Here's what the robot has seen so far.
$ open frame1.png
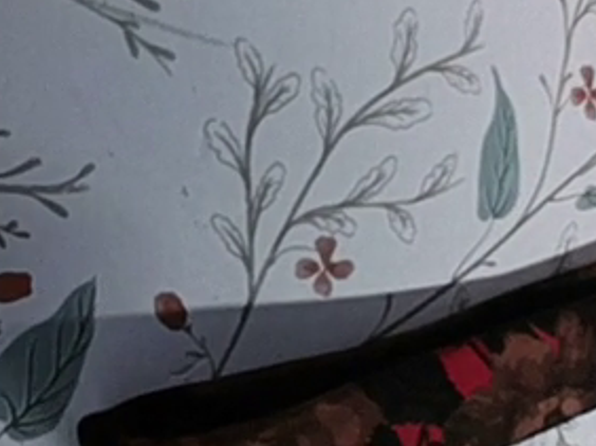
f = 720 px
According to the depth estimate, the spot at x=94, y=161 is 13 cm from the camera.
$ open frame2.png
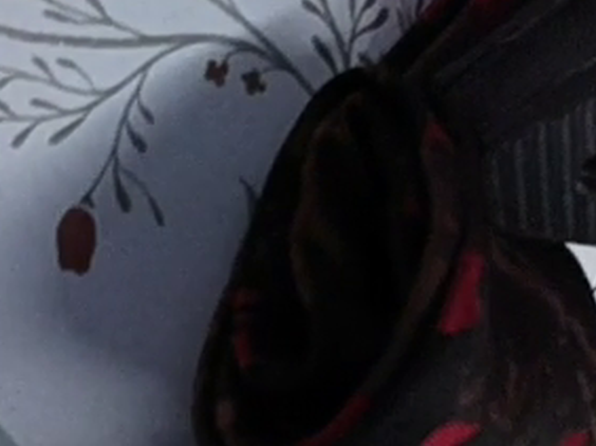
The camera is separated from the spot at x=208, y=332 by 10 cm.
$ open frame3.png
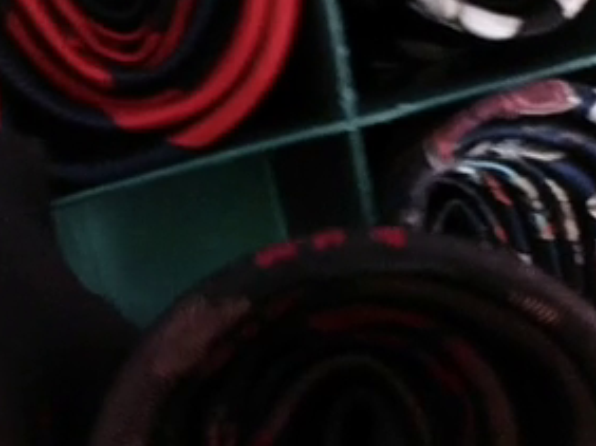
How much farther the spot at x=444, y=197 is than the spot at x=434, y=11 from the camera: 4 cm.
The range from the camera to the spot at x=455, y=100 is 11 cm.
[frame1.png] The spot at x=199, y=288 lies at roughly 14 cm from the camera.
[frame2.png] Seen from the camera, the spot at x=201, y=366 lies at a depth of 10 cm.
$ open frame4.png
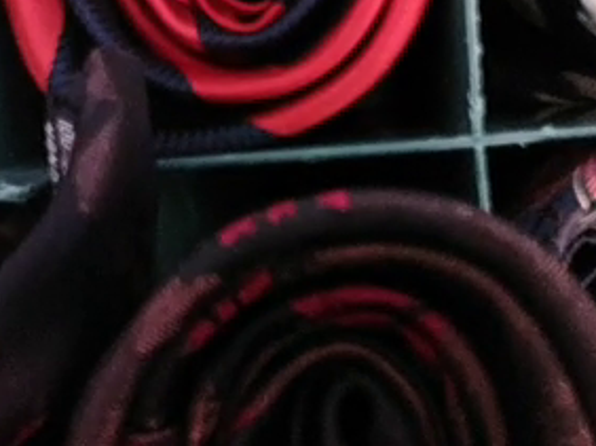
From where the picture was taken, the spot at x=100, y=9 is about 8 cm away.
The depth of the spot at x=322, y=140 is 8 cm.
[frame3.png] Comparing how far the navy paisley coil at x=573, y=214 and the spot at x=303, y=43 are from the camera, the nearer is the spot at x=303, y=43.
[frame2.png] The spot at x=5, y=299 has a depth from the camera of 8 cm.
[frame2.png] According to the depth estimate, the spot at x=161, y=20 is 10 cm from the camera.
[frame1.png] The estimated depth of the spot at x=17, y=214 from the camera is 12 cm.
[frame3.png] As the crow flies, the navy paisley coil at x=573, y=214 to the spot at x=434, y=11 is 5 cm.
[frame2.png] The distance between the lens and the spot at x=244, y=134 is 10 cm.
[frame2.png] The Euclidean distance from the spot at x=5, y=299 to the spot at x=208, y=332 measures 3 cm.
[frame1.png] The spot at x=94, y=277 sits 13 cm from the camera.
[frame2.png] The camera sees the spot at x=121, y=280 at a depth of 9 cm.
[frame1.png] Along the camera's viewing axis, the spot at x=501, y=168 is 16 cm out.
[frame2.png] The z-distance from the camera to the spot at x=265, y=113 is 11 cm.
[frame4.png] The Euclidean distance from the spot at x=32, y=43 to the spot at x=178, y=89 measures 2 cm.
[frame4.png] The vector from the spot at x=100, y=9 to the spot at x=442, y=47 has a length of 4 cm.
